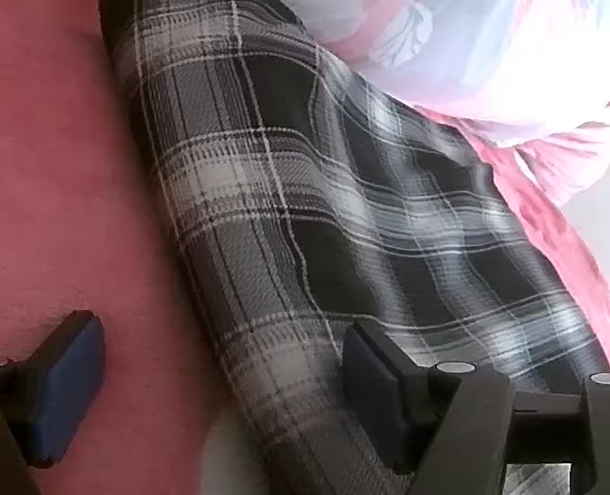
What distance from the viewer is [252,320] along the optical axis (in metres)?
0.18

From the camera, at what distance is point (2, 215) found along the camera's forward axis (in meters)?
0.15

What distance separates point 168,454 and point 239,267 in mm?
56

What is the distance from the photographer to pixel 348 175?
226mm

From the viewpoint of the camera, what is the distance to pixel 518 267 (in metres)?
0.32

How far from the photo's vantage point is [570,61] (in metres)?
0.61

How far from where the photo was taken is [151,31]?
219 mm

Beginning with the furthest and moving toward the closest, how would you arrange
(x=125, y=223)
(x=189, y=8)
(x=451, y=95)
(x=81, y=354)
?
(x=451, y=95) > (x=189, y=8) > (x=125, y=223) > (x=81, y=354)

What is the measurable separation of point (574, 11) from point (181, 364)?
548 mm

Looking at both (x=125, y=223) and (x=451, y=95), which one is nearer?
(x=125, y=223)

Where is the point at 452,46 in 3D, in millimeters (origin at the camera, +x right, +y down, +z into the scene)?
(95, -124, 424)

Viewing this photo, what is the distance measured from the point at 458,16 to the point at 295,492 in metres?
0.33

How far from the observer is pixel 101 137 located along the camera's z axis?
7.78 inches

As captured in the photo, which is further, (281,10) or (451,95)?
(451,95)

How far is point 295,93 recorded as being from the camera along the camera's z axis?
21.1 centimetres

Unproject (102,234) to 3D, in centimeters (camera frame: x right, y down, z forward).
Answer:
(-5.1, -0.3, 17.3)

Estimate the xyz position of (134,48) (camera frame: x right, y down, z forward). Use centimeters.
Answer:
(-5.6, -6.6, 22.2)

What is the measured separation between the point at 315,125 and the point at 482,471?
0.16 meters

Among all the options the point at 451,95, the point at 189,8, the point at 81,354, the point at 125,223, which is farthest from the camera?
the point at 451,95

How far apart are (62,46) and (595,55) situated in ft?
1.98

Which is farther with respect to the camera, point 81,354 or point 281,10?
point 281,10

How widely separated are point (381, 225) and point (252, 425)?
9.5 cm

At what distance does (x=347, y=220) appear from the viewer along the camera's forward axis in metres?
0.21
